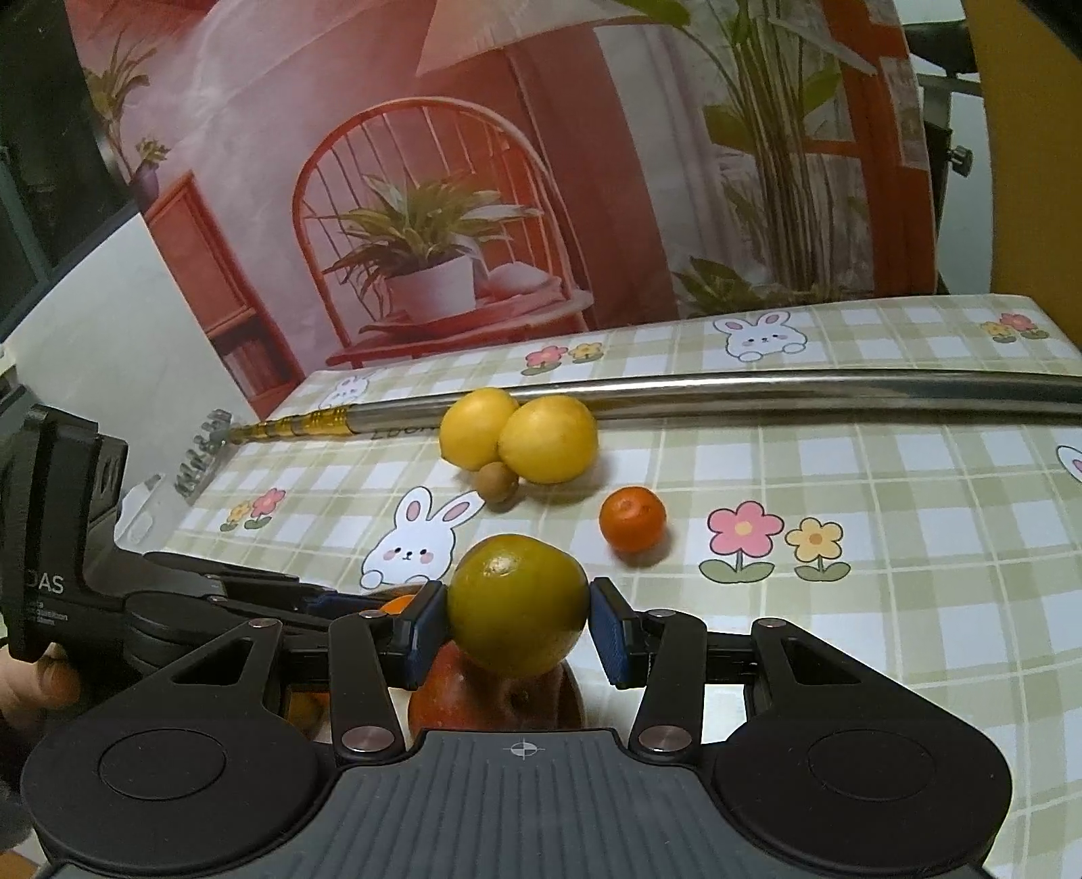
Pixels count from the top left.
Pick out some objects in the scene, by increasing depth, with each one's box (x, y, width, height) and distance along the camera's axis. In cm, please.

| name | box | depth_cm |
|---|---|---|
| red apple | [408, 642, 174, 96] | 15.4 |
| small orange fruit | [599, 486, 68, 67] | 25.2 |
| metal pole | [228, 369, 854, 75] | 28.8 |
| small brown round fruit | [473, 461, 46, 43] | 32.2 |

